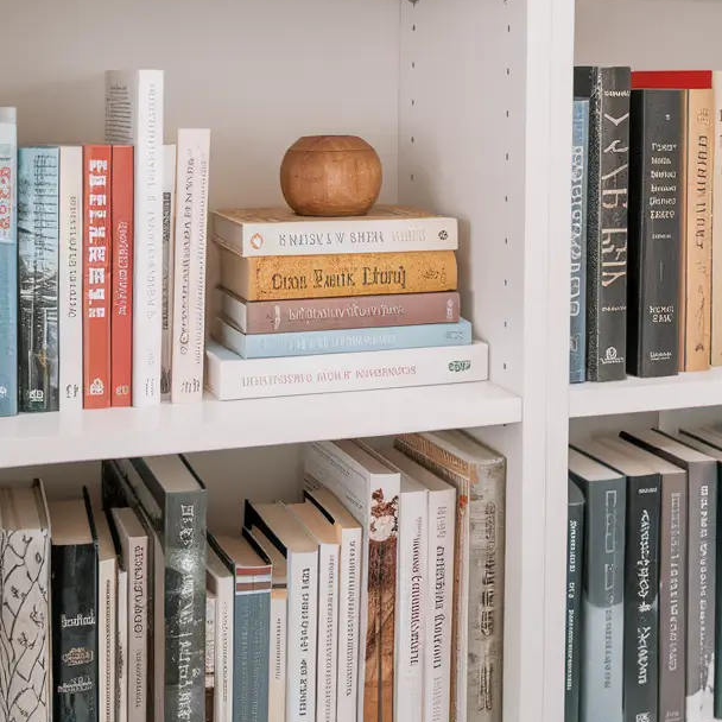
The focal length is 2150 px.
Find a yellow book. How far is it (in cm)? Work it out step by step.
Position in the image: (335, 274)
Endpoints: (220, 277), (454, 271)
Size in the image = sqrt((454 - 220)**2 + (277 - 271)**2) = 234 px
True size ~ 17.7 cm
Depth = focal length * true size / size in the image = 2150 * 17.7 / 234 = 162.6 cm
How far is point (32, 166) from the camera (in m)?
1.533
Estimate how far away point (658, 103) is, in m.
1.697
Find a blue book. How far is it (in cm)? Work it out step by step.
Position in the image: (578, 247)
Endpoints: (575, 380), (578, 99)
Size in the image = sqrt((578 - 575)**2 + (380 - 99)**2) = 281 px
True size ~ 21.9 cm
Depth = focal length * true size / size in the image = 2150 * 21.9 / 281 = 167.6 cm
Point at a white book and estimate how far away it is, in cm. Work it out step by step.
Position in the image: (149, 263)
Endpoints: (137, 69), (151, 401)
Size in the image = sqrt((151 - 137)**2 + (401 - 69)**2) = 332 px
True size ~ 24.0 cm
Depth = focal length * true size / size in the image = 2150 * 24.0 / 332 = 155.4 cm
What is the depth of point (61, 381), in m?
1.535
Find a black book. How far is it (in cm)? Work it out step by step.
Position in the image: (606, 217)
Endpoints: (606, 69), (606, 380)
Size in the image = 380 - 69 = 311 px
True size ~ 24.3 cm
Depth = focal length * true size / size in the image = 2150 * 24.3 / 311 = 168.0 cm
